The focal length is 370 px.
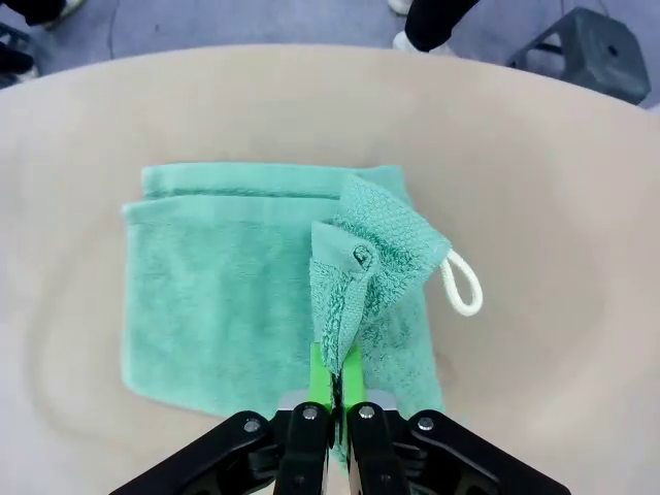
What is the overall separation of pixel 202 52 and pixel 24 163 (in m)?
0.216

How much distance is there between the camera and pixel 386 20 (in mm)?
1107

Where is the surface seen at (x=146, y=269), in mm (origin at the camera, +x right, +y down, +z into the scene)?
(-141, 10, 262)

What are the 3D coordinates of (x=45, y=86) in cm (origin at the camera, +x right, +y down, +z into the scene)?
(-29.0, -17.3, 26.9)

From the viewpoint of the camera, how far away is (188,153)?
0.856ft

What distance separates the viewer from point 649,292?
240 millimetres

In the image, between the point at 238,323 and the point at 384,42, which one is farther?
the point at 384,42

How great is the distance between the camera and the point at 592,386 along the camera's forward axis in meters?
0.247

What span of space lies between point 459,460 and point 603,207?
26.2cm

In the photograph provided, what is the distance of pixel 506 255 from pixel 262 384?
198 mm

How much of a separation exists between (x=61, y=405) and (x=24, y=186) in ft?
0.727

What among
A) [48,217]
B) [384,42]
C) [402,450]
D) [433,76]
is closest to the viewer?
[402,450]

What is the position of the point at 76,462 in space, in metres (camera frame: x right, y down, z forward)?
(-0.271, 0.219, 0.285)

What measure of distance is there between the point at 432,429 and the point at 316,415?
0.107ft

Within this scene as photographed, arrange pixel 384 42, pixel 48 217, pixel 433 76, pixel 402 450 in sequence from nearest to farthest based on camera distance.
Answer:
pixel 402 450 → pixel 433 76 → pixel 48 217 → pixel 384 42

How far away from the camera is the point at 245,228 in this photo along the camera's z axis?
0.828 ft

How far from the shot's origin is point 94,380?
10.89 inches

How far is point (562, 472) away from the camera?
0.827 feet

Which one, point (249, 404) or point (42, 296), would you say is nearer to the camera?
point (249, 404)

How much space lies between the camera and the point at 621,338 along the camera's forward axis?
0.244 meters

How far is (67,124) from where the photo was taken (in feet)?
0.880

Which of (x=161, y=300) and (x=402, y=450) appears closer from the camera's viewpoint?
(x=402, y=450)

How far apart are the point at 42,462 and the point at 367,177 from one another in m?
0.469
